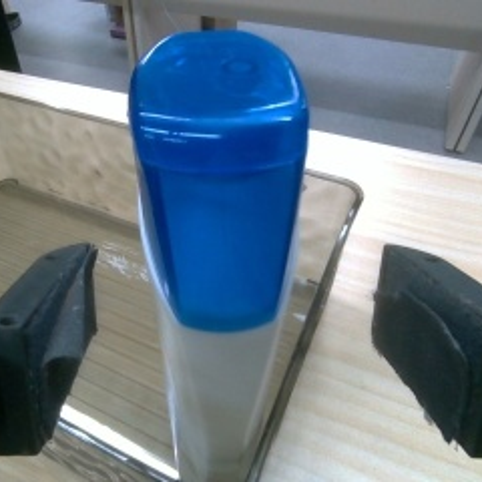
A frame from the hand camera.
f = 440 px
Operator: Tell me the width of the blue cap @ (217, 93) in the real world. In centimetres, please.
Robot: about 2.7 cm
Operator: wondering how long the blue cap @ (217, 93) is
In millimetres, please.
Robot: about 61 mm
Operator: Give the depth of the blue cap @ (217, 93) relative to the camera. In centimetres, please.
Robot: about 7.4 cm
